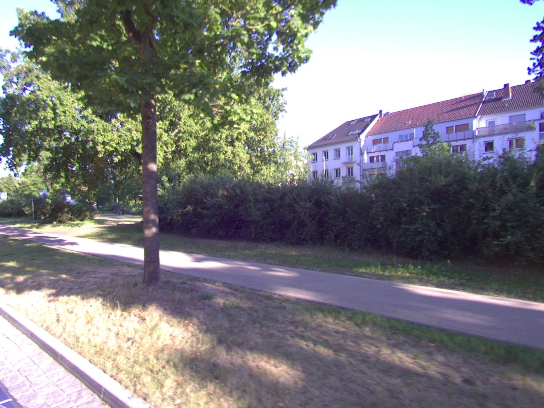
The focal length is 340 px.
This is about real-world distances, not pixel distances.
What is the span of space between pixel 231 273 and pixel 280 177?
24.8 ft

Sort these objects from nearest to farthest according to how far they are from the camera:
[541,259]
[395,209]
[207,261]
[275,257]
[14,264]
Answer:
[541,259], [395,209], [275,257], [207,261], [14,264]

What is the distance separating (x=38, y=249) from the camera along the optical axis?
17.7m

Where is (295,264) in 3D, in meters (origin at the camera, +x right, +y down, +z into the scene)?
(0.65, 1.65, 9.61)

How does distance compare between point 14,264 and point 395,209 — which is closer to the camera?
point 395,209

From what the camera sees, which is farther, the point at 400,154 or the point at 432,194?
the point at 400,154

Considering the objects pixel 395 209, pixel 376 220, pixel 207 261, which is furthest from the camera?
pixel 207 261

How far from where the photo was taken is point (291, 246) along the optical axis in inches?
459

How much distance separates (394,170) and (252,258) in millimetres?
45570

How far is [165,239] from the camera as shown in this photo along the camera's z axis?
45.8ft

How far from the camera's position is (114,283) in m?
8.46

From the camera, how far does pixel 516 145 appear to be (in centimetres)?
4159

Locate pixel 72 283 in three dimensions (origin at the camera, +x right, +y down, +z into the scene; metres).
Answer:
(-5.38, 2.09, 8.80)

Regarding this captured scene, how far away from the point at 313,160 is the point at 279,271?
2200 inches

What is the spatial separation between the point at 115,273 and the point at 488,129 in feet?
159

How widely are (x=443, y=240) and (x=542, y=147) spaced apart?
42.8 m

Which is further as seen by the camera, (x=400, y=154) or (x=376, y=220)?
(x=400, y=154)

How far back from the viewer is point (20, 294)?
7.80 meters

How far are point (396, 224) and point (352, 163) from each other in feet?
167

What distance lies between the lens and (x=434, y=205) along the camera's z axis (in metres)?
7.27

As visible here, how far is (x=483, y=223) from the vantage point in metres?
6.92

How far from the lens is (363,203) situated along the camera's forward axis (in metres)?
9.19

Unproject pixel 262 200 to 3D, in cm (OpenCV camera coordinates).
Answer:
(-31, -12, 1071)
